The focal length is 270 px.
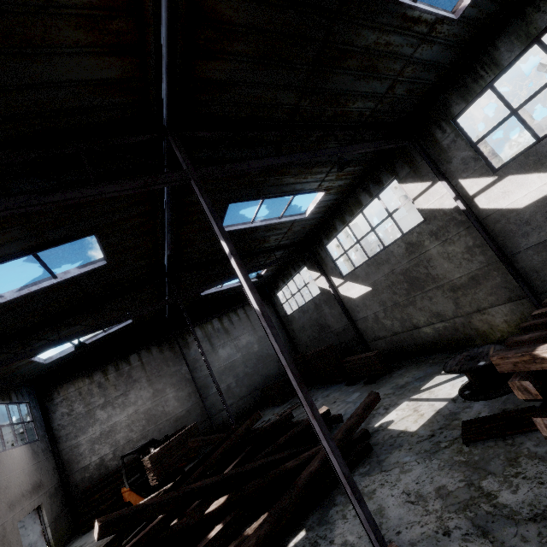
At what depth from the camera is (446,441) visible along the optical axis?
5.90m

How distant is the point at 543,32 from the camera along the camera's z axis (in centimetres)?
639

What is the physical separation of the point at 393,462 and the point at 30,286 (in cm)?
1097

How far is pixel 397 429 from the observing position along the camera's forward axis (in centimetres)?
737

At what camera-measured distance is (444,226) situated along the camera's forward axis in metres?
9.55

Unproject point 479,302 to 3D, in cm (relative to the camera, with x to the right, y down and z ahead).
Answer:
(709, 99, 944)

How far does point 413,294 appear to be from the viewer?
11500 mm

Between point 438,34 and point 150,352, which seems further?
point 150,352

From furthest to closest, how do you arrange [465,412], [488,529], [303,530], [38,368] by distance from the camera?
[38,368] → [465,412] → [303,530] → [488,529]

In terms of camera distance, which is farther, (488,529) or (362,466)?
(362,466)

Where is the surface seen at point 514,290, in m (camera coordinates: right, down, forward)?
(7.47, 0.52, 8.46)

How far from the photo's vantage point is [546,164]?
7.00 metres

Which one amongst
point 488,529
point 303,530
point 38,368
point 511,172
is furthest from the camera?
point 38,368

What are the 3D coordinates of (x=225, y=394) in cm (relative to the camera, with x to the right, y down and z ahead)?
(-336, 842, 1905)

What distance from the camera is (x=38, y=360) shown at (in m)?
13.3

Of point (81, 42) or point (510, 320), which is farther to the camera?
point (510, 320)

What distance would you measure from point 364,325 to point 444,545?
36.4 feet

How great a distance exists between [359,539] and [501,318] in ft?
26.5

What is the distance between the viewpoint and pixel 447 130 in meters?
8.55

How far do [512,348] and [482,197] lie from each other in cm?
663

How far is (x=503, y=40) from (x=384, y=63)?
10.4 ft

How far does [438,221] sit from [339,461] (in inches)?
340

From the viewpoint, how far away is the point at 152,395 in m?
17.6
